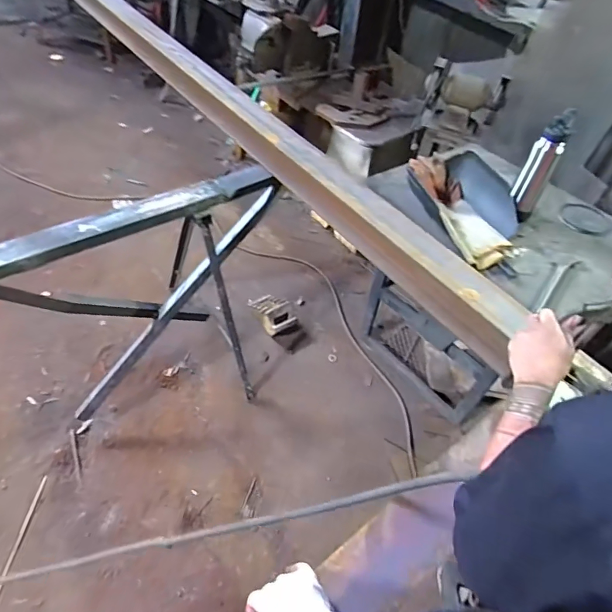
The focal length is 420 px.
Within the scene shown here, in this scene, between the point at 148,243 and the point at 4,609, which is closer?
the point at 4,609

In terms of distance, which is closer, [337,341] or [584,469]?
[584,469]

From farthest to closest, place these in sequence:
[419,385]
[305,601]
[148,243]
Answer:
[148,243] → [419,385] → [305,601]

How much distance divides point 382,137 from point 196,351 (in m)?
1.219

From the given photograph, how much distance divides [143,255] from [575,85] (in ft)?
6.309

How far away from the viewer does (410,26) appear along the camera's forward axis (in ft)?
7.499

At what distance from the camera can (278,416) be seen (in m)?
1.629

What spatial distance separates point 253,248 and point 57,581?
1.390 metres

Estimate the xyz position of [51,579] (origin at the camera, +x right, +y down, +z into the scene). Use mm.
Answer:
(-700, 751, 1154)

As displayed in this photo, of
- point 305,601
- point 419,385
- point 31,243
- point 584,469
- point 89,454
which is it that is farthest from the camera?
point 419,385

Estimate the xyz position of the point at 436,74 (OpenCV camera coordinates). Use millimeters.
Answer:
(500, -885, 1608)

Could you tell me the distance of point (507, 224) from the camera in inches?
47.94

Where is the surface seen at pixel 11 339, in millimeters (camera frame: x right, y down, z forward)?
(-1113, 127, 1591)

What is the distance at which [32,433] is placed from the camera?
1.423m

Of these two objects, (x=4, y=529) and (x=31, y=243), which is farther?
(x=4, y=529)

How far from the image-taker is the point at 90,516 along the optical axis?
1.264 m

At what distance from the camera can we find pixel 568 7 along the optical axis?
157.0 centimetres

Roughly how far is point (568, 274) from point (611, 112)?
78.4cm

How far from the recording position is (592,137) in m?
1.545

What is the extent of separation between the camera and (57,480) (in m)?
1.327

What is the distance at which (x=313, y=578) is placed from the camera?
537mm

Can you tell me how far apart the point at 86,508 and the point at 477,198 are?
1.520 metres

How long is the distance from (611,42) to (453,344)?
1188 millimetres
